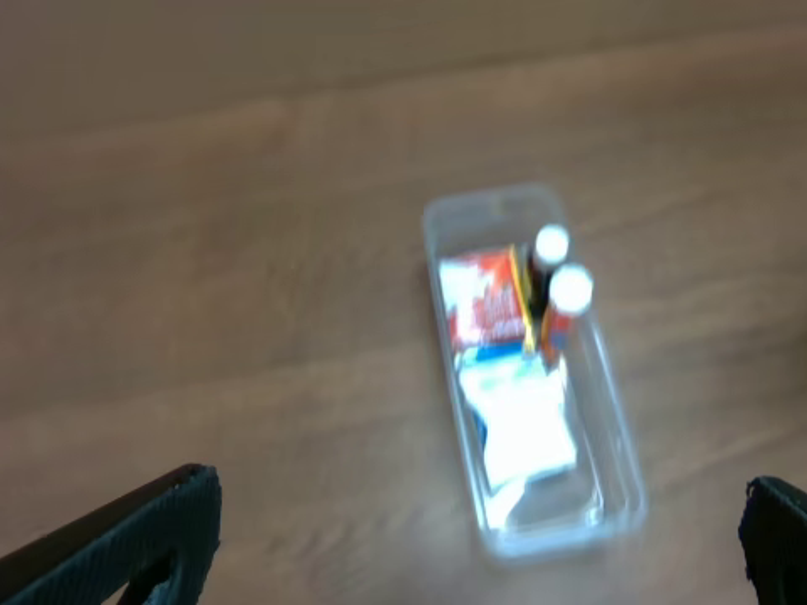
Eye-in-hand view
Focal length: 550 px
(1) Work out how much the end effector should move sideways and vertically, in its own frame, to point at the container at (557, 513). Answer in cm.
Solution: right 7.2 centimetres, then down 32.0 centimetres
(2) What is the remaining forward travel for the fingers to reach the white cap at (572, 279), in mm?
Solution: 334 millimetres
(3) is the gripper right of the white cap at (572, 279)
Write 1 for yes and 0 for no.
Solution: 0
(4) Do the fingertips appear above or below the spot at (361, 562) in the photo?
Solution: above
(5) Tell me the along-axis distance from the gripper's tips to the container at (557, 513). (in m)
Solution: 0.295 metres
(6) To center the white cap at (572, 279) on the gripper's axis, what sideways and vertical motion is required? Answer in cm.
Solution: right 7.5 centimetres, then down 10.4 centimetres
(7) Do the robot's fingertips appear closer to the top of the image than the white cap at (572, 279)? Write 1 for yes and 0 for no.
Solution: 0
